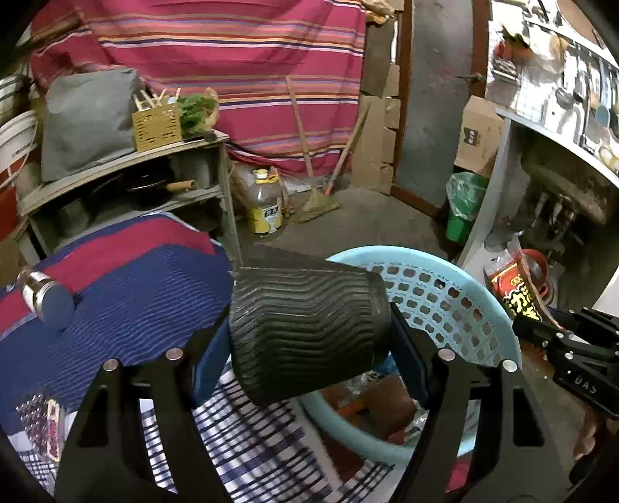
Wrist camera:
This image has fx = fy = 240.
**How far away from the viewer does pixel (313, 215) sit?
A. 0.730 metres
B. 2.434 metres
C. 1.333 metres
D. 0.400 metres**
C. 1.333 metres

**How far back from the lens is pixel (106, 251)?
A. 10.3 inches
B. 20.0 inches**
A. 10.3 inches

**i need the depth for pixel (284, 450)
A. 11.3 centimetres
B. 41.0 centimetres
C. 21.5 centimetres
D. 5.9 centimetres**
A. 11.3 centimetres

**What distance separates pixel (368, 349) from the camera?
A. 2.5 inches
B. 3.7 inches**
B. 3.7 inches

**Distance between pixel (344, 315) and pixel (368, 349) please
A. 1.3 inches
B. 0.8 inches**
B. 0.8 inches

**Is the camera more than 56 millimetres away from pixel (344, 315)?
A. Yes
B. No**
A. Yes

